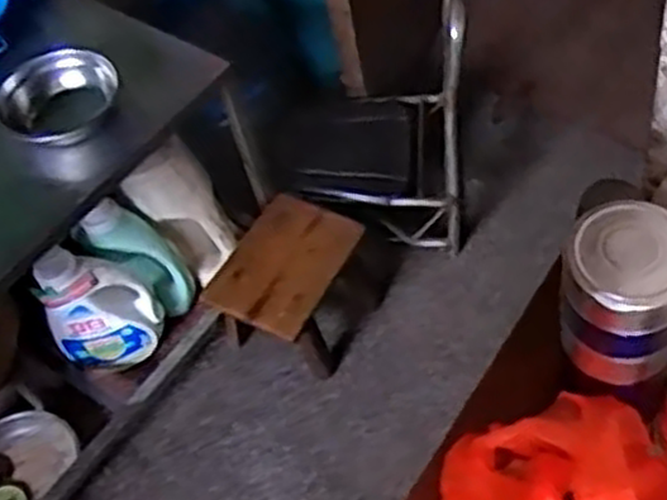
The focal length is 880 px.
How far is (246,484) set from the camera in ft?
4.670

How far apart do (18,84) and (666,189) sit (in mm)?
935

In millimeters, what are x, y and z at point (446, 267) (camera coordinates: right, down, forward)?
(203, 32, 1567)

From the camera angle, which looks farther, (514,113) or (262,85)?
(514,113)

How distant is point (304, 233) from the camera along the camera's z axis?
1.429 meters

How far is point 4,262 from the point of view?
1.095m

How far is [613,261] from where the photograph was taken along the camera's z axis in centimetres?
40.7

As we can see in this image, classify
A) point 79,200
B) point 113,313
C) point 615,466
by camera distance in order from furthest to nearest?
point 113,313 → point 79,200 → point 615,466

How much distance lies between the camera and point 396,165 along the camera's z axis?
1520mm

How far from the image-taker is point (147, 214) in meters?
1.471

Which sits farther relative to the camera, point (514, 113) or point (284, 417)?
point (514, 113)

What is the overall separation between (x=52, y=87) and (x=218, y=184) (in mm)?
412

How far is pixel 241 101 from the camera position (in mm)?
1553

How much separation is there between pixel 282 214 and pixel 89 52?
0.385m

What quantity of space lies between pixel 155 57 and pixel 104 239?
1.032ft

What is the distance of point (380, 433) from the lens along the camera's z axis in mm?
1455

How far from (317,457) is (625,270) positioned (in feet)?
3.629

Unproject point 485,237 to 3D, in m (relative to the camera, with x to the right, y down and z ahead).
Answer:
(0.273, -0.022, 1.560)

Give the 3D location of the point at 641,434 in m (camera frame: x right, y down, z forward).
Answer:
(0.167, 0.101, 0.466)

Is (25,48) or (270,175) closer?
(25,48)

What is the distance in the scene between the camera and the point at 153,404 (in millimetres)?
1493

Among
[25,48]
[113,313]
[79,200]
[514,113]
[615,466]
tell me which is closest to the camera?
[615,466]

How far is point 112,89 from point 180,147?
0.200 metres
